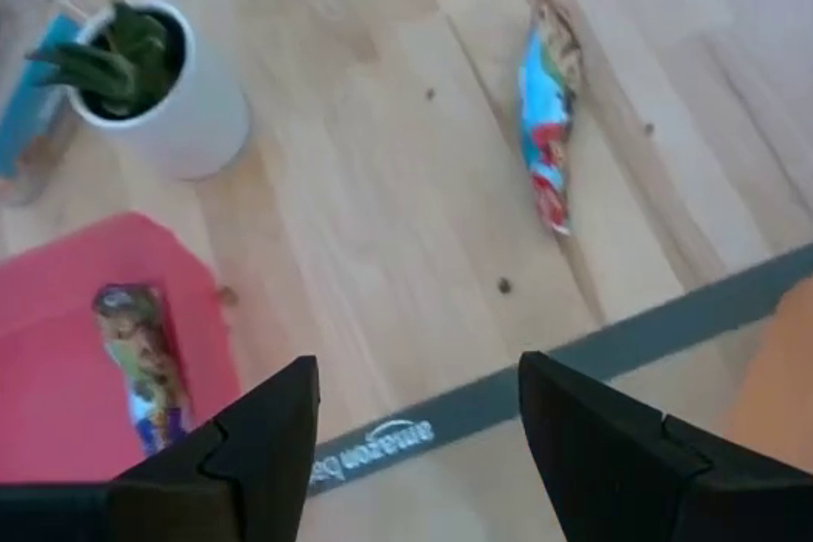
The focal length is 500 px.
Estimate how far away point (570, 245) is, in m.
0.269
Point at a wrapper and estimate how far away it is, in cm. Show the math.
Position in the image: (552, 68)
Endpoints: (521, 117), (572, 117)
Size in the image = 572 − 521 = 51 px
Actual size ≈ 2.5 cm
Distance from the camera = focal length × actual size / size in the image = 500 × 2.5 / 51 = 24.5 cm
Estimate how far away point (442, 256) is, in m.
0.282
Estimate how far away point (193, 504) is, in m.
0.049
